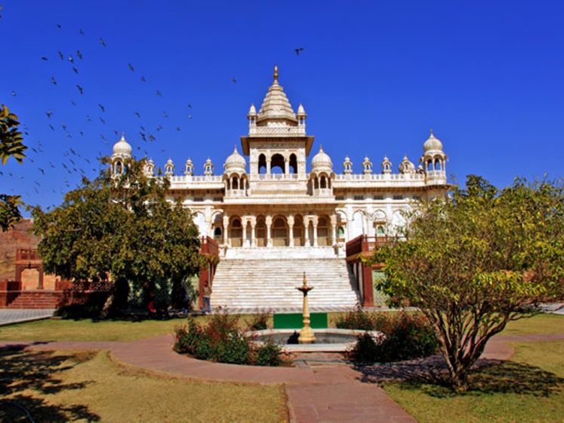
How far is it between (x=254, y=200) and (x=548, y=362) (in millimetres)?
35569

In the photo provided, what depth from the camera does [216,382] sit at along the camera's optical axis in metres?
8.33

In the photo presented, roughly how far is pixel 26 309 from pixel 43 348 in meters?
17.0

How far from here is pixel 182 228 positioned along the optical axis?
20828mm

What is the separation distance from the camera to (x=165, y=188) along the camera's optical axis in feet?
72.2

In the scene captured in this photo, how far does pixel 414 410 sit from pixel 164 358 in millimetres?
5876

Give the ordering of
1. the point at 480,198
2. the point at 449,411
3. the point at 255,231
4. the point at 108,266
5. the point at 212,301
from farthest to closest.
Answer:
the point at 255,231 > the point at 212,301 > the point at 108,266 > the point at 480,198 > the point at 449,411

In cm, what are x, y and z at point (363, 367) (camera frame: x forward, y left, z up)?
(971, -166, -319)

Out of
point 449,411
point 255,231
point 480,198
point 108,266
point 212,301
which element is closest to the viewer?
point 449,411

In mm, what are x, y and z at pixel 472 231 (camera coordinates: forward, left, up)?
(7499, -2993, -318)

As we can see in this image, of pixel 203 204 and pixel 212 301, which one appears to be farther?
pixel 203 204

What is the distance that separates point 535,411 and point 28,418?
7023 millimetres

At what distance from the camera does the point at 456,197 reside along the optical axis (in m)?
8.56

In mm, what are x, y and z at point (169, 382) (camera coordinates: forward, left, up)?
(8497, 2054, -3104)

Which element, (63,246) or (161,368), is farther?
(63,246)

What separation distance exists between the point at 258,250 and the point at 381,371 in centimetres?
2720

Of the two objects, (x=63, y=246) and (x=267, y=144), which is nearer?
(x=63, y=246)

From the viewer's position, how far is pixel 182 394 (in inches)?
300

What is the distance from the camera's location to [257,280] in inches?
1134

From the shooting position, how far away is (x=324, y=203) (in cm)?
4432

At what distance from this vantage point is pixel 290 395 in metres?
7.39

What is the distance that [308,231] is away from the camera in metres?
46.2

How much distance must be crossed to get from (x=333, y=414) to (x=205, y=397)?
214cm
